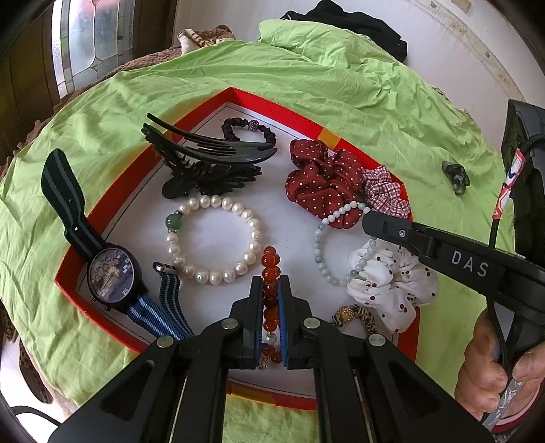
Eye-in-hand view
The distance from the camera to the point at (331, 152) comes out to 24.6 cm.
The point at (159, 318) appears at a camera distance of 10.2 cm.
Straight-line distance, the point at (285, 189) to the point at (359, 323): 13.4 cm.
The point at (424, 169) has a depth from the camera of 36.5 cm.
The distance of the point at (159, 318) from the point at (288, 335) is about 7.8 cm.
The point at (285, 189) appears at a camera distance of 19.0 cm.
